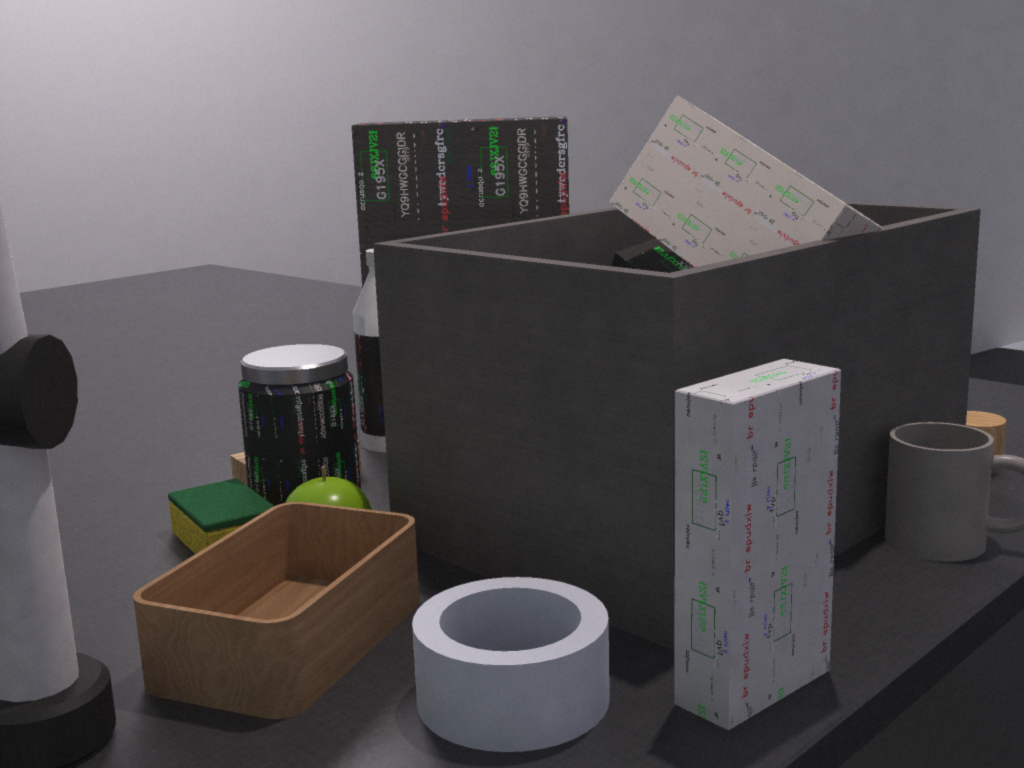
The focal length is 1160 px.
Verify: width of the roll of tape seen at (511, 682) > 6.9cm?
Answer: yes
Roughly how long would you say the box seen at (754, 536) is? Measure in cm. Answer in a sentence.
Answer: I make the box seen at (754, 536) about 18.1cm.
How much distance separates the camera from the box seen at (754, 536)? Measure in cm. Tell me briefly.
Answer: Approximately 57.9cm.
